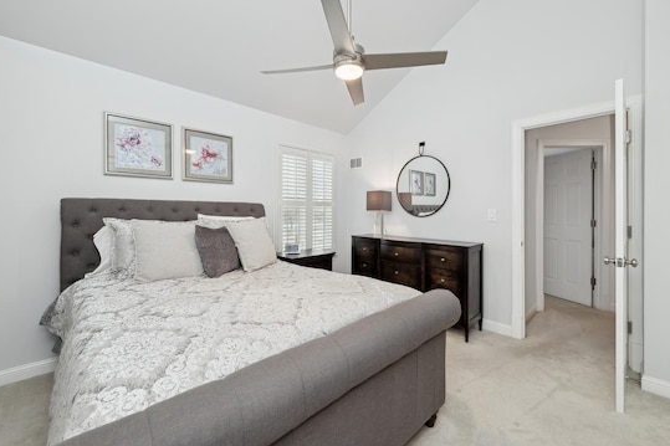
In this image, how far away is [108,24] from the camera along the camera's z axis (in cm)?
239

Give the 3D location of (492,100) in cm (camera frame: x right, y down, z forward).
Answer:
(162, -127, 327)

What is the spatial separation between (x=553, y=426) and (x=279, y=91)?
3.61 m

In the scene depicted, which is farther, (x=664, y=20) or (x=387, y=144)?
(x=387, y=144)

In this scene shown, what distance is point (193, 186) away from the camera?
3239 millimetres

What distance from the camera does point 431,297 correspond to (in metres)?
1.85

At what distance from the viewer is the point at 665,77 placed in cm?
206

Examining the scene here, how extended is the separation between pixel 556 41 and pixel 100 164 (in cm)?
409

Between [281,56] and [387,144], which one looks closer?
[281,56]

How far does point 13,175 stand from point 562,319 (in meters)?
5.23

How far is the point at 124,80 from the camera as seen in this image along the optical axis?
2792 millimetres

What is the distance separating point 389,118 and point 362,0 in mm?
1636

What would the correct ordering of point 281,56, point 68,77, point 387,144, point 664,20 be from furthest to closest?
point 387,144 > point 281,56 > point 68,77 > point 664,20

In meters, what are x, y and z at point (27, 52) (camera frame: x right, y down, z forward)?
(-2.24, -1.25, 2.39)

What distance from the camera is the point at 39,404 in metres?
2.16

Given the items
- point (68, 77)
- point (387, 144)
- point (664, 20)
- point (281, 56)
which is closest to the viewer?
point (664, 20)

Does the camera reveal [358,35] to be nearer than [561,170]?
Yes

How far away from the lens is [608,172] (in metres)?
3.75

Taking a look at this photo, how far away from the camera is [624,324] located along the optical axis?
6.20 feet

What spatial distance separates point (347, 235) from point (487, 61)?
9.12 ft

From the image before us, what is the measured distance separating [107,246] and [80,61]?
4.89ft

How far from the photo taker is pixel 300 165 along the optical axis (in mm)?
4181

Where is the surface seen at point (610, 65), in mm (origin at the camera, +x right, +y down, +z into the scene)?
(2251, -1290, 2566)
